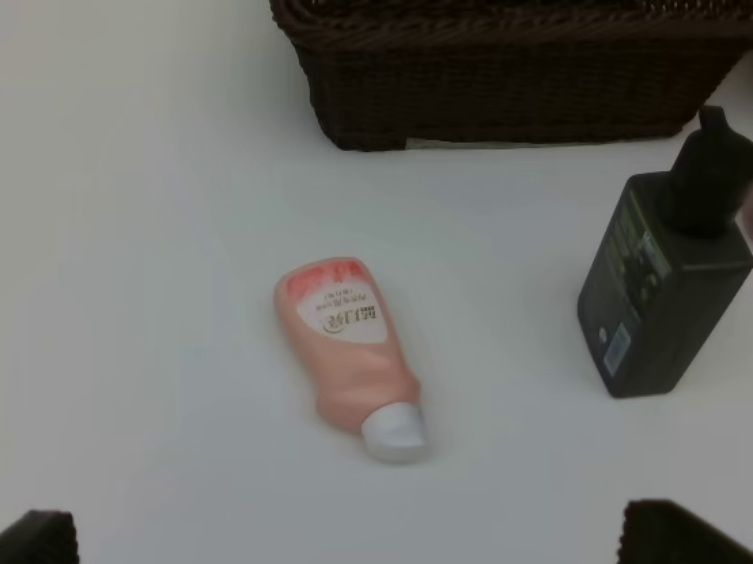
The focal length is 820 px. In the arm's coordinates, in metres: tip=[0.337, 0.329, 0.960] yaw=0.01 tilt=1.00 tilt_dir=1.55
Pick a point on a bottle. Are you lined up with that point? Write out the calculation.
Bottle: at (673, 264)
Going straight down, the gripper lands: below the picture
Gap right in the picture ≈ 0.151 m
Gap up in the picture ≈ 0.172 m
Picture right, in the arm's axes = (cos(yaw), sin(yaw)) = (cos(0.01), sin(0.01)) = (1.000, 0.010)
Picture up, in the arm's axes = (-sin(yaw), cos(yaw)) = (-0.010, 1.000)
Move = gap right * picture right + gap up * picture up = 0.151 * (1.000, 0.010) + 0.172 * (-0.010, 1.000) = (0.149, 0.174) m
New position = tip + move = (0.337, 0.329) + (0.149, 0.174) = (0.486, 0.503) m
Distance to move = sqrt(0.149^2 + 0.174^2) = 0.229 m
Lined up (within 0.02 m)? 0.229 >= 0.02, so no
